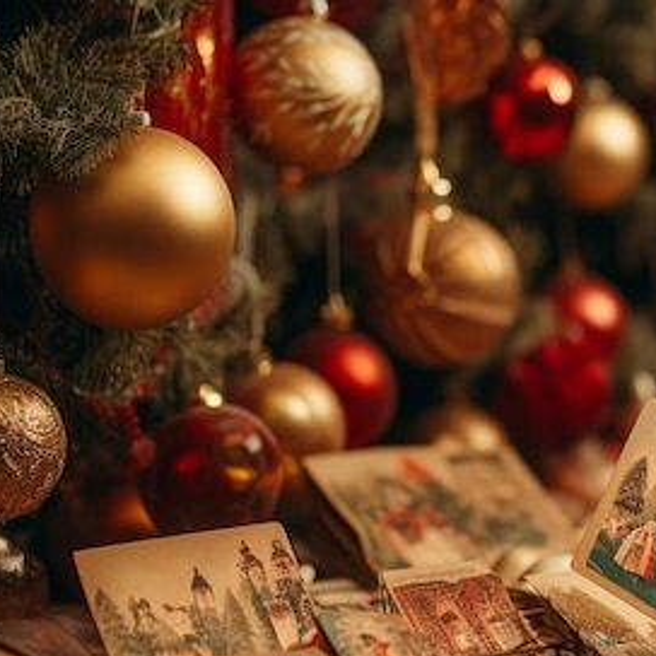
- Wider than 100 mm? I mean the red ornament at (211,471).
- no
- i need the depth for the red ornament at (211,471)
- The red ornament at (211,471) has a depth from the camera of 1106 mm.
